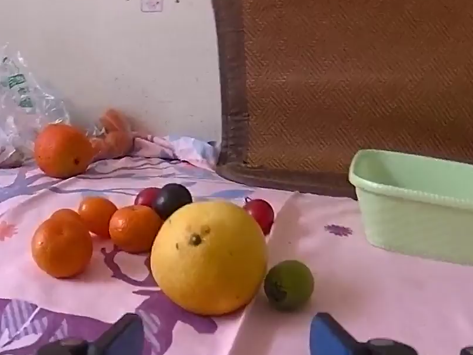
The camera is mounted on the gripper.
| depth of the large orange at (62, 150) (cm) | 45.6 |
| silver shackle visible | No |
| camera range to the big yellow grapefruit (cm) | 21.7 |
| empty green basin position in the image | (446, 208) |
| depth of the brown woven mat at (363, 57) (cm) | 48.6 |
